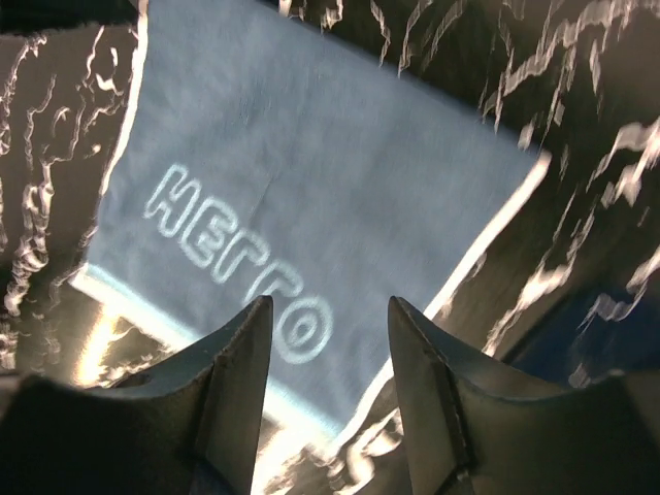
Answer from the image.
The range from the camera to the spot at pixel <21, 140> is 32.5 cm.
The depth of the spot at pixel <176, 378> is 7.5 cm.
Checking the spot at pixel <627, 277> against the spot at pixel <502, 369>, the one with less depth is the spot at pixel <502, 369>.
From where the picture was taken, the spot at pixel <202, 435> is about 7.0 cm away.
The z-distance from the camera to the spot at pixel <532, 216> is 22.6 cm.
